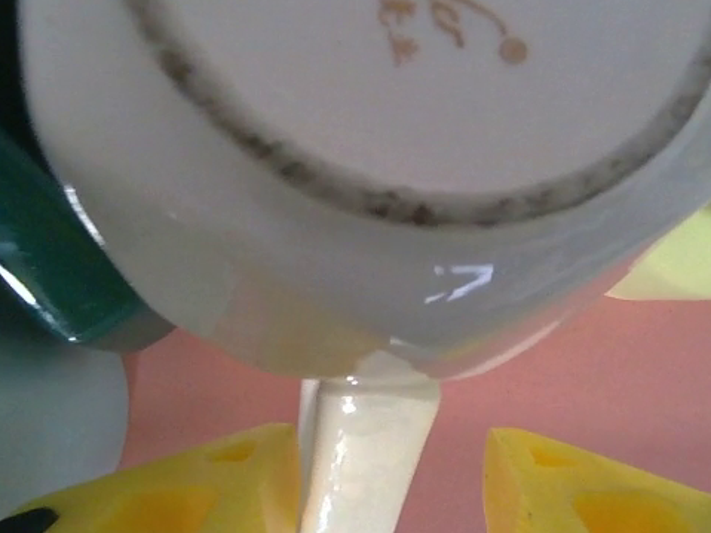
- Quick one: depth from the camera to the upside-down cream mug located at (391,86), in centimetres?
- 3.8 centimetres
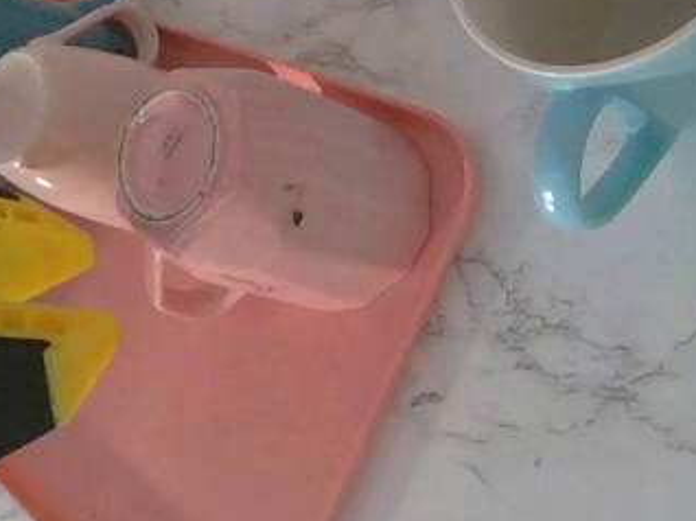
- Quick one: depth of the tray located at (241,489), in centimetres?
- 38.6 centimetres
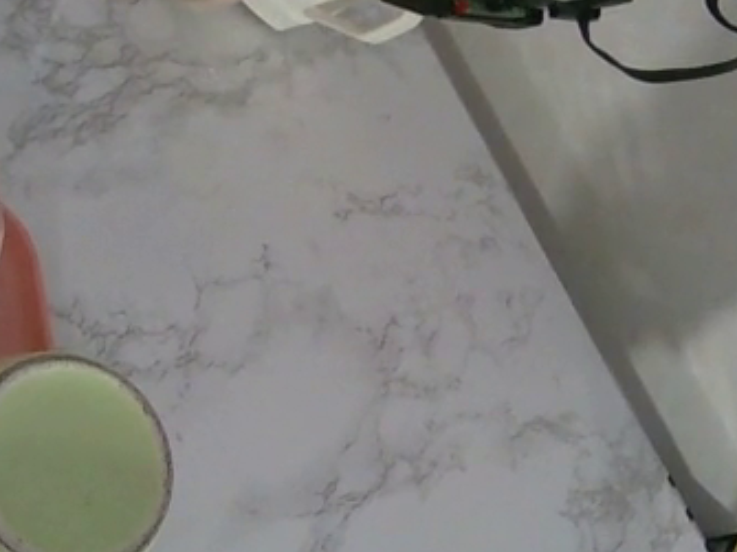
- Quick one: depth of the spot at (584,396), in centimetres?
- 60.6 centimetres
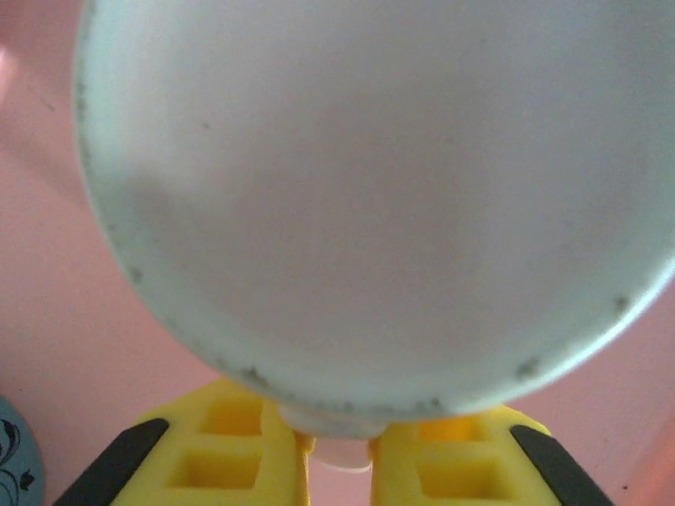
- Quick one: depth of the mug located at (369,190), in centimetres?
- 4.6 centimetres
